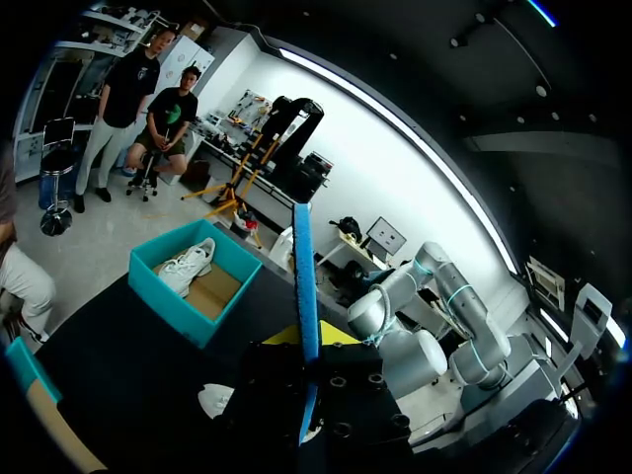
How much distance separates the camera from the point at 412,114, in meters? 2.216 m
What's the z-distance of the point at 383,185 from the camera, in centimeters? 292.3 cm
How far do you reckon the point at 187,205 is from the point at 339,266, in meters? 2.502 m
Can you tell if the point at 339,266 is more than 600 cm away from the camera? no
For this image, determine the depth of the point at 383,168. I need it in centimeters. 284.8 cm
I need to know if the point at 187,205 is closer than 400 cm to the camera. yes
